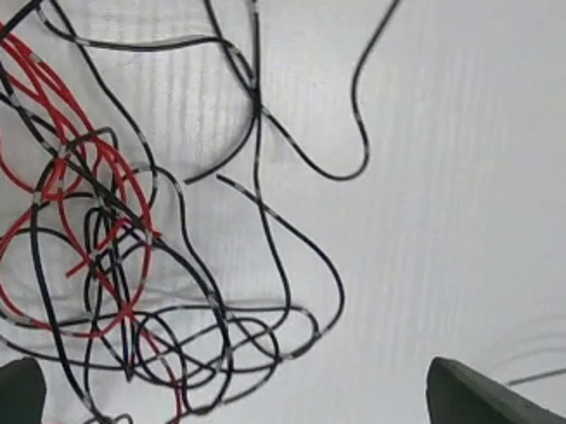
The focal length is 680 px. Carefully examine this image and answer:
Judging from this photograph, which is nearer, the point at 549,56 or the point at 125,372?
the point at 125,372

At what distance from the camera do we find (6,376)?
0.403 feet

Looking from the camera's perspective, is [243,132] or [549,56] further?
[549,56]

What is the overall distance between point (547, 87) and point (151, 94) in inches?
5.86

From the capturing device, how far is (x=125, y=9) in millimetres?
197

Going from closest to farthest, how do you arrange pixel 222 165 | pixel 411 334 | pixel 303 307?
1. pixel 222 165
2. pixel 303 307
3. pixel 411 334

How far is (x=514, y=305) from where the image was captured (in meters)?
0.282

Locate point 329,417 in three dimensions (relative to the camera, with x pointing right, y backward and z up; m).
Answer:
(0.017, -0.258, -0.081)

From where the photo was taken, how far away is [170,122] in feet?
0.684

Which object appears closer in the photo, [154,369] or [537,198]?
[154,369]

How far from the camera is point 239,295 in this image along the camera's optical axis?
9.08 inches

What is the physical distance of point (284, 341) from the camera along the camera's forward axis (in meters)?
0.242

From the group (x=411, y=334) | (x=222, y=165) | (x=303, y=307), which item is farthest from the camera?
(x=411, y=334)

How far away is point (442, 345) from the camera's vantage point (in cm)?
27.2

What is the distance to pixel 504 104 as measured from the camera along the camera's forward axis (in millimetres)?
256

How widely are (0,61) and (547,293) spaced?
0.227m

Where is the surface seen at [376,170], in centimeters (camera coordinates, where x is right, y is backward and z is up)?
(3.1, -24.1, 1.4)

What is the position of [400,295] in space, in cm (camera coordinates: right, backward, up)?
(4.3, -25.8, -3.2)

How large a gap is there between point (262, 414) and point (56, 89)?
0.136m

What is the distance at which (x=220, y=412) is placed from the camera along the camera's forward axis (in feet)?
0.783

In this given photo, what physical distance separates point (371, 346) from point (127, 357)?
0.312 feet
